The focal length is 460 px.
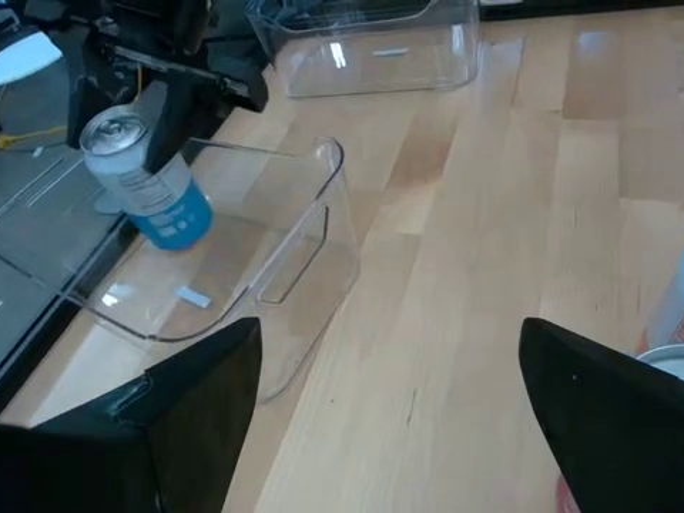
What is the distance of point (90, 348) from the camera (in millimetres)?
384

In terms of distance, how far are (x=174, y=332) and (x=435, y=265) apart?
0.706 ft

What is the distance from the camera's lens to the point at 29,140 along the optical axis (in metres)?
2.654

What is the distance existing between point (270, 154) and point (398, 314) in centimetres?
25.7

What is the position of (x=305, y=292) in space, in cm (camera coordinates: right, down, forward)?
(-2.9, 2.9, 36.8)

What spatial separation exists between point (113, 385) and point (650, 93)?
0.528 metres

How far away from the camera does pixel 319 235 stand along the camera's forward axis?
405 mm

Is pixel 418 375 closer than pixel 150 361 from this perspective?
Yes

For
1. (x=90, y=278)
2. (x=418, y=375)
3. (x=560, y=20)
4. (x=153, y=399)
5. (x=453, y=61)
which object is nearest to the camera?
(x=153, y=399)

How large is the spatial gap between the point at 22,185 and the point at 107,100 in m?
2.469

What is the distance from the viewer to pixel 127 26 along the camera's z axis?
32.9 centimetres

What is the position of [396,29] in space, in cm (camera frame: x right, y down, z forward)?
(5.5, -22.9, 46.7)

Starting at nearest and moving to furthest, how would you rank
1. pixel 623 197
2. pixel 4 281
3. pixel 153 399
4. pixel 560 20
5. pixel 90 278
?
pixel 153 399
pixel 623 197
pixel 90 278
pixel 560 20
pixel 4 281

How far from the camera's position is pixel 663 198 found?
0.345 m

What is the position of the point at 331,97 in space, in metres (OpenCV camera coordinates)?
(-0.013, -0.189, 0.550)

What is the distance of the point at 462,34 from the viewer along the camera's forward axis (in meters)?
0.460

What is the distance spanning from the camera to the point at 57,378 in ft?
1.214

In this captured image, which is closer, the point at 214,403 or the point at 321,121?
the point at 214,403

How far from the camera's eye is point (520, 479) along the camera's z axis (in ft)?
0.817

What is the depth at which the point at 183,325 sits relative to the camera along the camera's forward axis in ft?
1.231

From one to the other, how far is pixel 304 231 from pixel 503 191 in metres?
0.174

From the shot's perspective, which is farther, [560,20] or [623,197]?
[560,20]

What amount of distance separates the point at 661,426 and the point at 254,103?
1.116 feet
